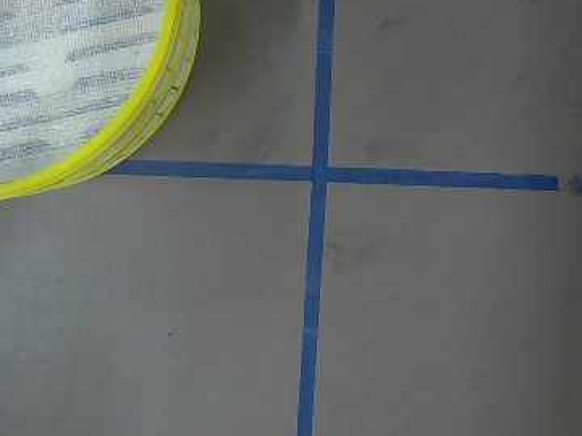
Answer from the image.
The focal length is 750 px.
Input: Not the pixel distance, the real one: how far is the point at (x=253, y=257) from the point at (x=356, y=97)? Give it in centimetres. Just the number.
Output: 12.2
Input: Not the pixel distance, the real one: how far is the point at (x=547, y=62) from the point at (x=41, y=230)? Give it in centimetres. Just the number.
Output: 34.0
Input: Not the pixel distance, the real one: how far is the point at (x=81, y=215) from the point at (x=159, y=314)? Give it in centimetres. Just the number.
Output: 8.1
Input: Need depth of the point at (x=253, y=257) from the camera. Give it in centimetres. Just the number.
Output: 48.4
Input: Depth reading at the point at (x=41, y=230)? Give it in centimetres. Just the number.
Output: 47.5
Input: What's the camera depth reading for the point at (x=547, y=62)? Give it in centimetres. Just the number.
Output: 48.0
